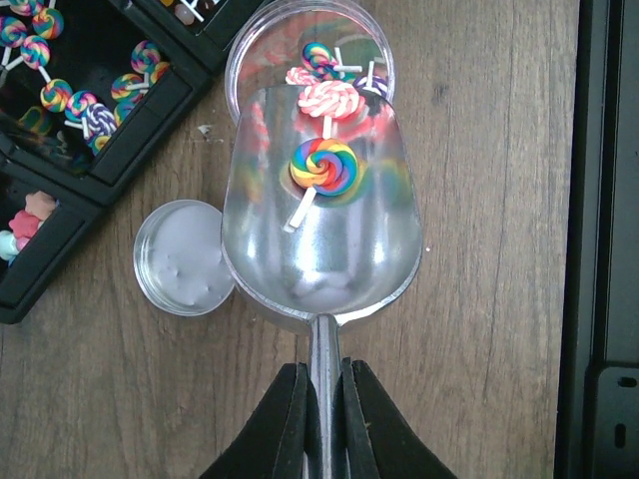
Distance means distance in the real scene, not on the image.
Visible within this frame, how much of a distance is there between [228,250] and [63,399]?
31.3 cm

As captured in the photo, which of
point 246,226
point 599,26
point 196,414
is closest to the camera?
point 246,226

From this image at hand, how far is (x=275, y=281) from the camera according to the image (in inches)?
4.36

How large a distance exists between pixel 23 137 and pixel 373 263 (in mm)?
255

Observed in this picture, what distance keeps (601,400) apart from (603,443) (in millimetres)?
28

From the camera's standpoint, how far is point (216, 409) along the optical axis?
30.1cm

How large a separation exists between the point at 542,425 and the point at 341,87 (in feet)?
0.868

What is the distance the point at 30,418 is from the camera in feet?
1.075

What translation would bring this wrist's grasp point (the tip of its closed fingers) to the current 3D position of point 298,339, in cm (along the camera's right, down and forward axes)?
(-2.0, 3.7, 19.5)

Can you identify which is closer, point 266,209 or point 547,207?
point 266,209

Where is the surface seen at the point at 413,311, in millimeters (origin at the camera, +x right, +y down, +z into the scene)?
(64, 49, 277)

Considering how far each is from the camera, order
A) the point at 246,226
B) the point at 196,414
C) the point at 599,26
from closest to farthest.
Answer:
the point at 246,226
the point at 599,26
the point at 196,414

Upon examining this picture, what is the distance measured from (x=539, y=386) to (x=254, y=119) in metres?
0.258

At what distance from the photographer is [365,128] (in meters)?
0.131

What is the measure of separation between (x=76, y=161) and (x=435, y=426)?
326 millimetres

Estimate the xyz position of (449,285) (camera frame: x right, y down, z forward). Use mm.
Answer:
(88, 30, 273)

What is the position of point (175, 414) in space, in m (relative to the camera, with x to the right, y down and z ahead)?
(-0.117, 0.136, 0.307)

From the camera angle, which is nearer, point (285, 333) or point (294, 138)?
point (294, 138)

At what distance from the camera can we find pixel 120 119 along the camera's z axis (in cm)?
28.8

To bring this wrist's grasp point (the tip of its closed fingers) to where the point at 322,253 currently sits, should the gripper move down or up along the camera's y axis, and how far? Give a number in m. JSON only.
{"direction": "up", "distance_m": 0.031}

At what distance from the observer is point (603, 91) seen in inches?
10.05

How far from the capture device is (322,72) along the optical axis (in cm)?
18.5

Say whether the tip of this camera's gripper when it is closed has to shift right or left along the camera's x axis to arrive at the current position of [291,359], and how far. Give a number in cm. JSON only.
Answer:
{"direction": "left", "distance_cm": 2.5}

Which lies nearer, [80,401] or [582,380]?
[582,380]

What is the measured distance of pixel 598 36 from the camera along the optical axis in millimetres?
255

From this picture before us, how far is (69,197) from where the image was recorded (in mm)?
263

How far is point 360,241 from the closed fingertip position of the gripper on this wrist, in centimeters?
4.5
